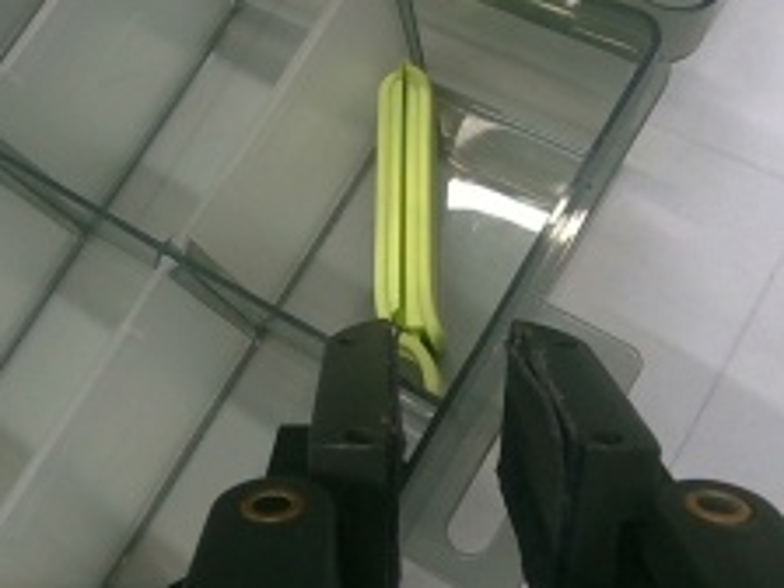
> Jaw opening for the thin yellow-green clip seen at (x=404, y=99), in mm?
10 mm
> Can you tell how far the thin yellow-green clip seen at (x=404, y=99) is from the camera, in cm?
14.5 cm
